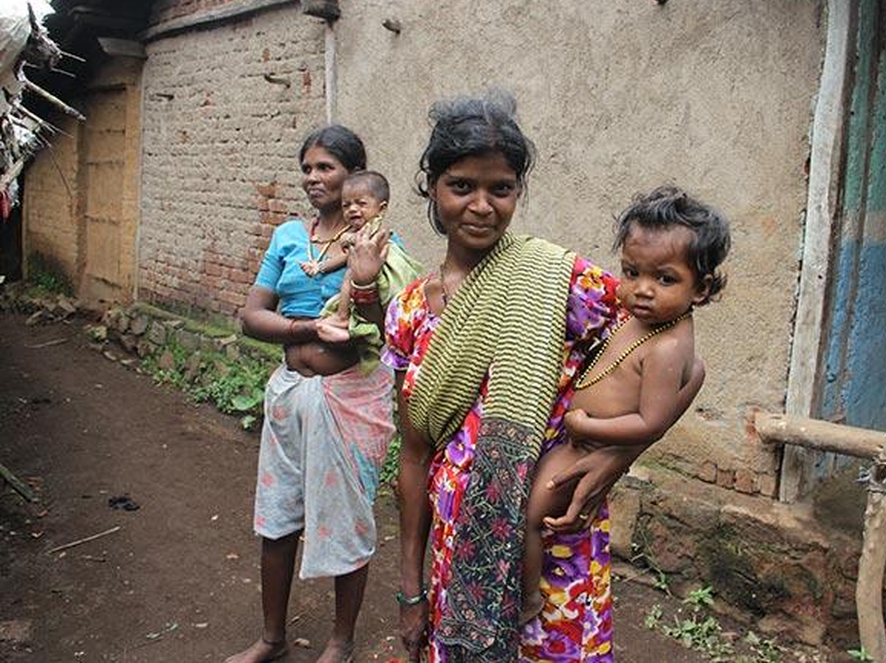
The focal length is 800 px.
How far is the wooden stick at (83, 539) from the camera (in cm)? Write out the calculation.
Edges: (45, 553), (121, 527)
True size ≈ 39.6 cm
Apparent size = sqrt((121 - 45)^2 + (553 - 527)^2) = 80 px
Depth = focal length * true size / apparent size = 800 * 39.6 / 80 = 396.0 cm
